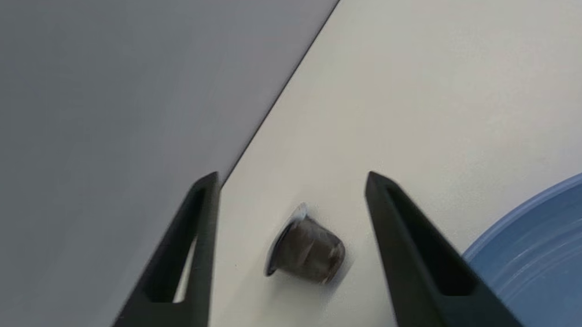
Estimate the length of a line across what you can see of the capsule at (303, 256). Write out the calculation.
Real size ~ 2.9 cm
Edge pixels: (278, 238), (333, 278)
Size in the image = sqrt((333 - 278)**2 + (278 - 238)**2) = 68 px
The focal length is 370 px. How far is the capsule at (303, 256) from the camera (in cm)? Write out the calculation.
Distance from the camera = focal length * real size / size in the image = 370 * 2.9 / 68 = 15.8 cm
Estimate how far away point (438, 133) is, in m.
0.170
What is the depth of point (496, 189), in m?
0.155
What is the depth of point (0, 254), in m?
0.147
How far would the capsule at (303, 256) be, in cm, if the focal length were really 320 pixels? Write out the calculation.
Distance from the camera = focal length * real size / size in the image = 320 * 2.9 / 68 = 13.6 cm
